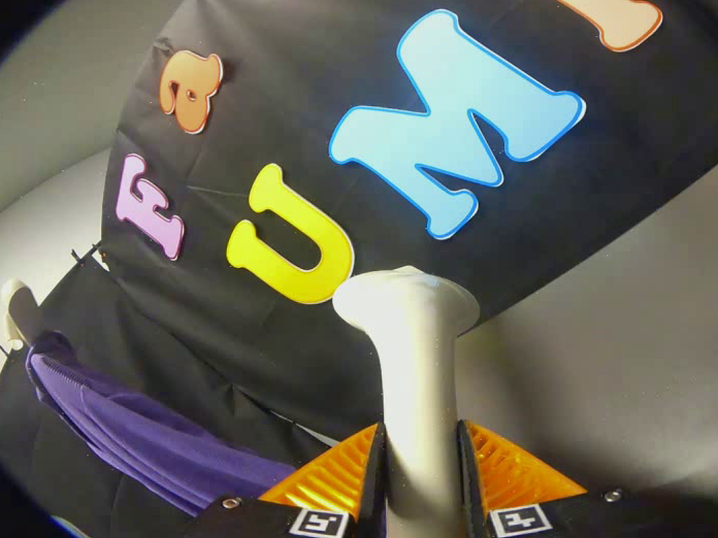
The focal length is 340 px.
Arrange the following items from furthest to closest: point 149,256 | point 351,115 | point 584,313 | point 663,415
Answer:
point 149,256
point 351,115
point 584,313
point 663,415

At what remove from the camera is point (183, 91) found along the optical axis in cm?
61.6

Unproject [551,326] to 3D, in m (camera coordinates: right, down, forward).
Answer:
(0.155, 0.054, 0.240)

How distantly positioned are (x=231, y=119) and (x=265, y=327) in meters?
0.599

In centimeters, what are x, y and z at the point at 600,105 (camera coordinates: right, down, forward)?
(31.2, -26.5, 31.9)

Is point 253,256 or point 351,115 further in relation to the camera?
point 253,256

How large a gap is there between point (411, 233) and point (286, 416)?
30.55 inches

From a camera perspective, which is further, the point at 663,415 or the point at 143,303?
the point at 143,303

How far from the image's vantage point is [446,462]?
0.108 meters

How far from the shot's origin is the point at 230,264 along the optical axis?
2.741ft

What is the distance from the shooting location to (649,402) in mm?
119

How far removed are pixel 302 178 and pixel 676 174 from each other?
641 millimetres

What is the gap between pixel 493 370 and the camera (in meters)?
0.270

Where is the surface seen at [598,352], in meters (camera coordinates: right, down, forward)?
(0.157, 0.065, 0.177)

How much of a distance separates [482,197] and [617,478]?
47.1cm

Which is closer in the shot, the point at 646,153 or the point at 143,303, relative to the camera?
the point at 646,153

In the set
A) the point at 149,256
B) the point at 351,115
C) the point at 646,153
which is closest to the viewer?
the point at 646,153

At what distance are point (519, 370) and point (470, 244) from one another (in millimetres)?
345

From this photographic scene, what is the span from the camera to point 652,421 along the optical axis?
0.358ft

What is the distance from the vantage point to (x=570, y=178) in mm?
406

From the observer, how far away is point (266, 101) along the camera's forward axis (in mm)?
553

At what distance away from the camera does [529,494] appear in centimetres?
7.1

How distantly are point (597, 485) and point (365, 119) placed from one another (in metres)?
0.579
